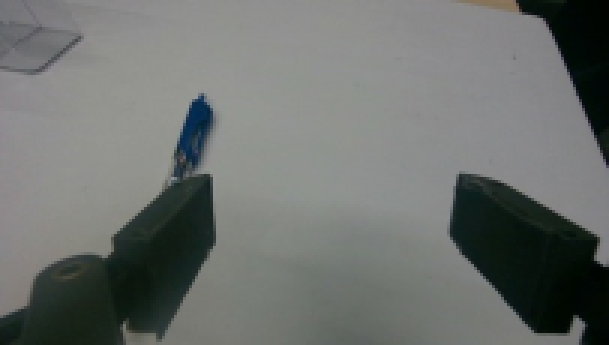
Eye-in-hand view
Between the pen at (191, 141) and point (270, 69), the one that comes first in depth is the pen at (191, 141).
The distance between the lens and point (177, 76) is 24.1 cm.
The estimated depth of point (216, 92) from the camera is 23.0 cm.
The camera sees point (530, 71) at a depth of 25.2 cm.
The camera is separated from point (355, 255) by 15.8 cm.
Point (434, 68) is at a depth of 25.2 cm.
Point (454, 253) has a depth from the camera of 15.9 cm.
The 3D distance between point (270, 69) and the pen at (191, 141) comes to 9.4 cm.
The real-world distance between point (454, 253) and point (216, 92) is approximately 18.8 cm.
